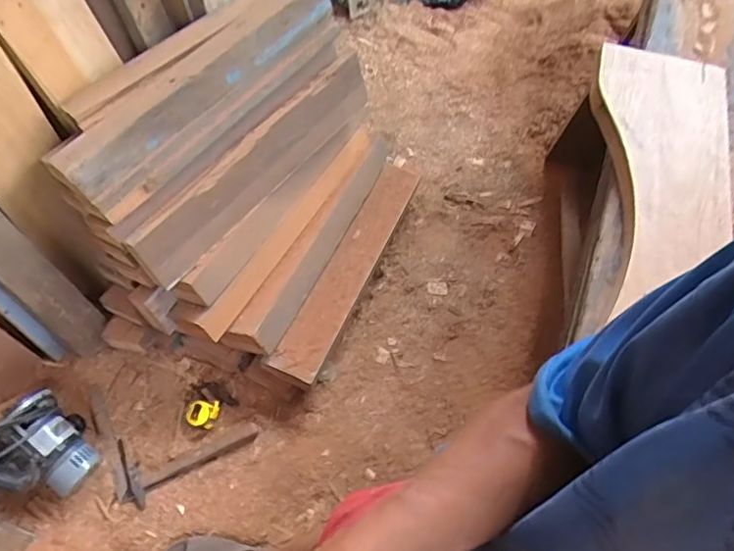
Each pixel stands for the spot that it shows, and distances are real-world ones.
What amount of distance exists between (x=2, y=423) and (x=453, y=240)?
1155mm

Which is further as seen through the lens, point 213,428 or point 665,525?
point 213,428

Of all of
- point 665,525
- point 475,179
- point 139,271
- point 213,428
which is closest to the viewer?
point 665,525

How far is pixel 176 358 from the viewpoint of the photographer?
1348 millimetres

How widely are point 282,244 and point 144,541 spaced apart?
67.8cm

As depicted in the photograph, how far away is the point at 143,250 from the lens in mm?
1047

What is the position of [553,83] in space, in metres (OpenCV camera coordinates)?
(0.614, -0.634, 1.927)

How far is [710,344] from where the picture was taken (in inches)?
10.95

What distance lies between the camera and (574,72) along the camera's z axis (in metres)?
1.93

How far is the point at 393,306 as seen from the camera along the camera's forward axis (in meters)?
1.49

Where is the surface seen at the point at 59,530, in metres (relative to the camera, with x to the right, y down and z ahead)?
(-0.632, 0.524, 1.154)

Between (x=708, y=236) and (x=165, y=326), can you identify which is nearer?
(x=708, y=236)

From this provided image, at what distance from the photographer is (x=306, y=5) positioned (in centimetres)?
115.5

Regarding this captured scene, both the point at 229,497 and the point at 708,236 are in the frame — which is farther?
the point at 229,497

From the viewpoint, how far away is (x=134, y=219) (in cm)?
106.2

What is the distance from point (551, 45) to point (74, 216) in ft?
5.53

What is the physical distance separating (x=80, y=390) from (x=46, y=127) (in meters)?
0.60

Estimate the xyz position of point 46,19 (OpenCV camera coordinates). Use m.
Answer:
(-0.645, -0.516, 1.131)

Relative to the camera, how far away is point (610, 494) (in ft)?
1.01

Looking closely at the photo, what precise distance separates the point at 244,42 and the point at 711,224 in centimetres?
86.2

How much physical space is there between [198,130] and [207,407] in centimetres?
59.7

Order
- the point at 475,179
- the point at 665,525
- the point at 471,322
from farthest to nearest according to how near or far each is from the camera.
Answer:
the point at 475,179 → the point at 471,322 → the point at 665,525

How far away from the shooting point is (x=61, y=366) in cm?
134.2
